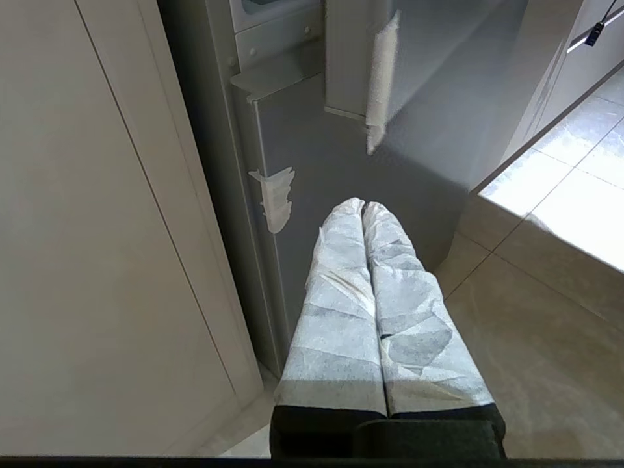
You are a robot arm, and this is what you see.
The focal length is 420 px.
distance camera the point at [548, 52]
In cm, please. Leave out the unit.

114.8

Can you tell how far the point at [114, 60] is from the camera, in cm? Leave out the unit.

36.1

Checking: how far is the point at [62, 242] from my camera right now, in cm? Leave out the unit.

41.3

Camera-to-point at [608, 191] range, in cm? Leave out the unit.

142.0

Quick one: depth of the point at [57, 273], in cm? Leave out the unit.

42.6

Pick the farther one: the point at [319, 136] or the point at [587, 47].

point at [587, 47]

